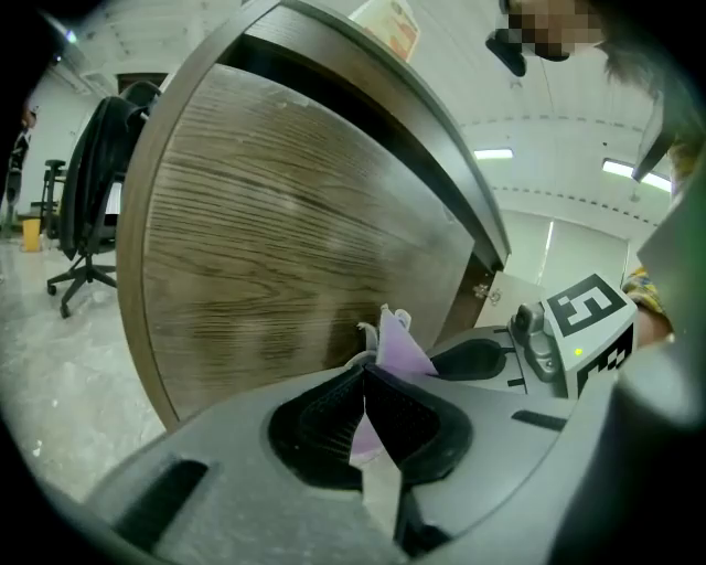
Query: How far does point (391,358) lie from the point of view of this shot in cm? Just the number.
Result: 13.3
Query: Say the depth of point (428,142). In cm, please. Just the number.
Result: 12.3
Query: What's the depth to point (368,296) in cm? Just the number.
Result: 14.5
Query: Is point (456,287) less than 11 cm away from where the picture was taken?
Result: No
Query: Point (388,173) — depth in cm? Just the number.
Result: 11.4
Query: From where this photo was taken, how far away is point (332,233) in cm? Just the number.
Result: 10.6
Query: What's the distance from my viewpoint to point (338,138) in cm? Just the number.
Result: 8.4
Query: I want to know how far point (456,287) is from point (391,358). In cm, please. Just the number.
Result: 20.1
